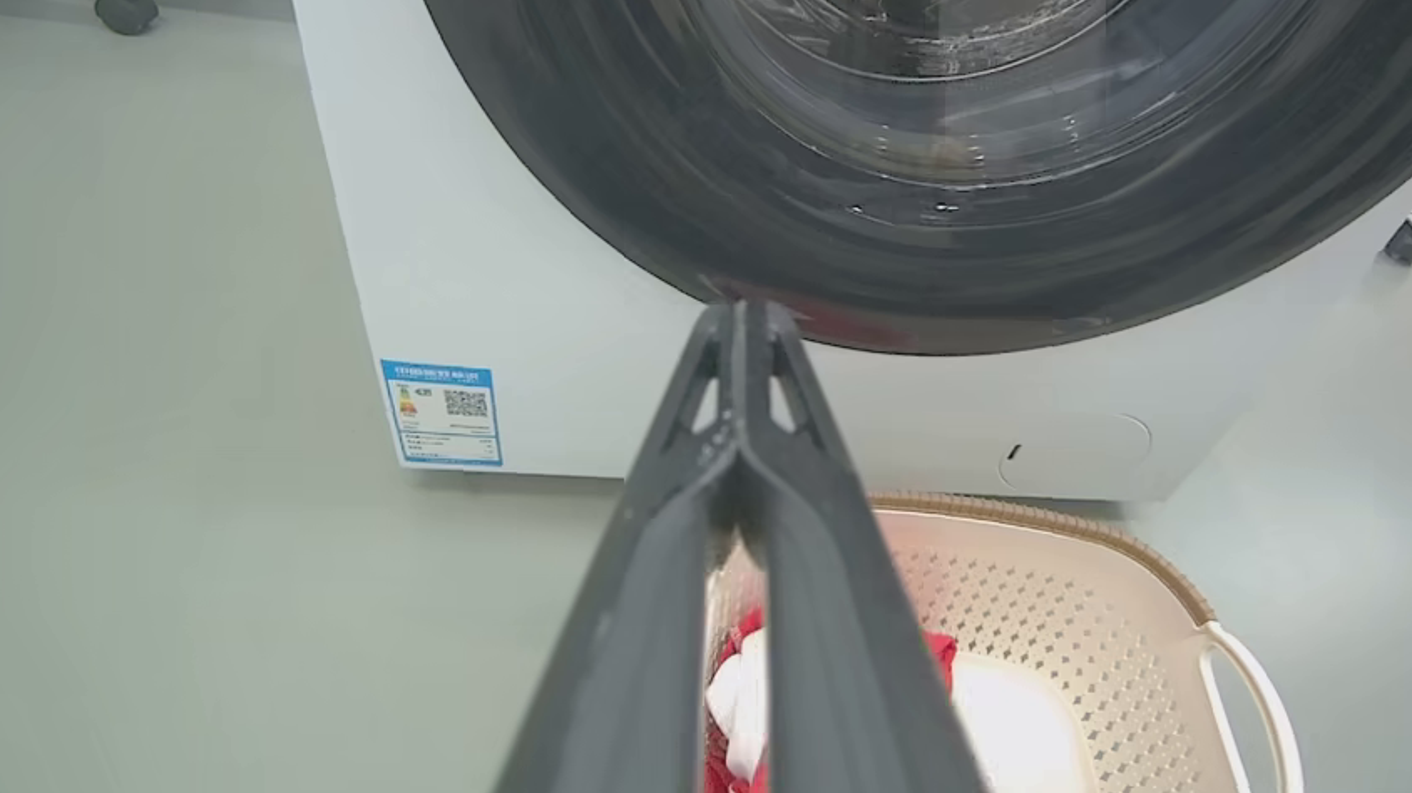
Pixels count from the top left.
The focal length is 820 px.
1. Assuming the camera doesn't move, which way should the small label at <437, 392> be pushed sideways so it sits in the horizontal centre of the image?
right
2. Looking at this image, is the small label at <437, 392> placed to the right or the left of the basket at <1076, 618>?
left
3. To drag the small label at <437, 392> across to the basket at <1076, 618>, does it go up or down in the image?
down
